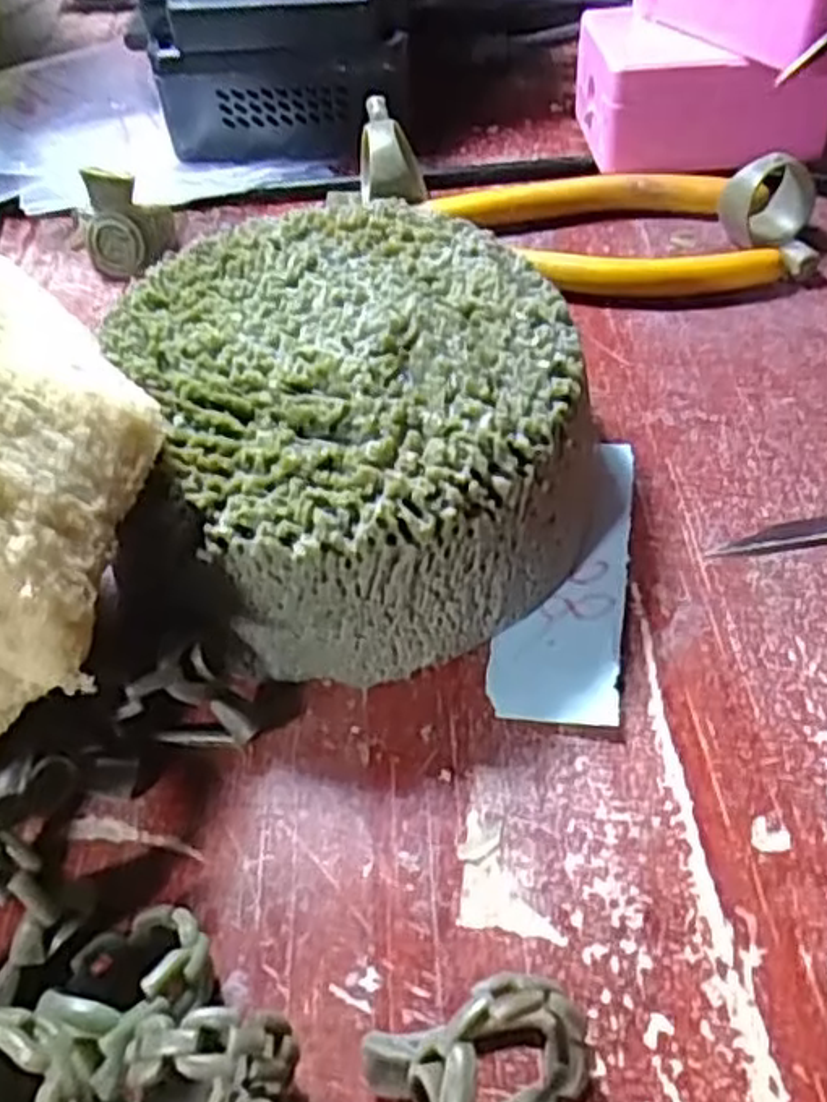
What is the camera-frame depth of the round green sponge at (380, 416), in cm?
20.9
